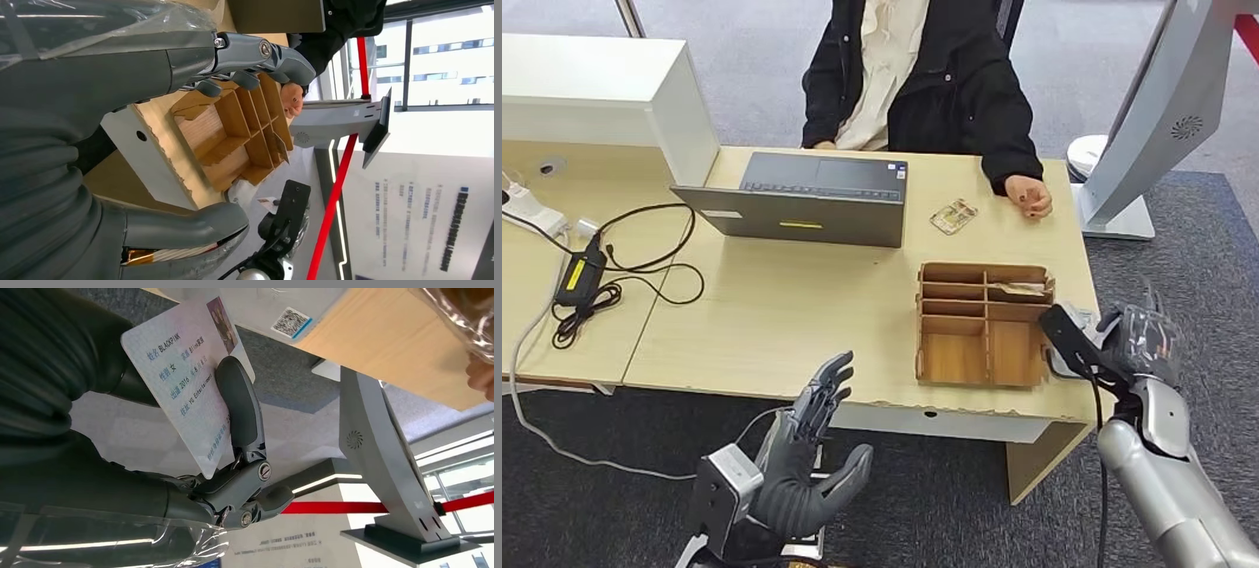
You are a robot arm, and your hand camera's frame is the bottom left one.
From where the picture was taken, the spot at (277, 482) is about 396.3 centimetres away.
